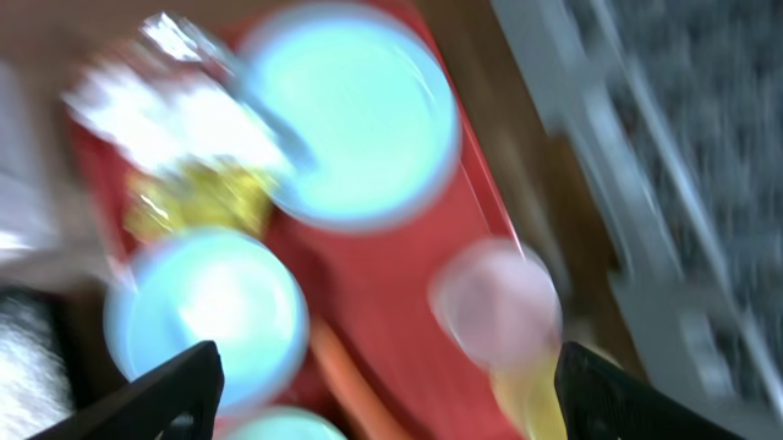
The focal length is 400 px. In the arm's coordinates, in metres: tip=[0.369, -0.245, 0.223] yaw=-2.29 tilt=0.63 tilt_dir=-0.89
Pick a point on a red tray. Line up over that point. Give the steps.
Red tray: at (362, 274)
Going straight down, the gripper lands at: (353, 308)
Offset right in the image: about 0.008 m
Offset up in the image: about 0.028 m
Image right, in the arm's axes = (cos(yaw), sin(yaw)) = (cos(-2.29), sin(-2.29)) = (-0.659, -0.752)
Image up, in the arm's axes = (-sin(yaw), cos(yaw)) = (0.752, -0.659)
Move = offset right * image right + offset up * image up = 0.008 * (-0.659, -0.752) + 0.028 * (0.752, -0.659) = (0.016, -0.024) m
New position = tip + move = (0.369, -0.245) + (0.016, -0.024) = (0.385, -0.269) m
Distance to move = sqrt(0.016^2 + (-0.024)^2) = 0.029 m
Lined up before moving (within 0.02 m)? 0.029 >= 0.02, so no
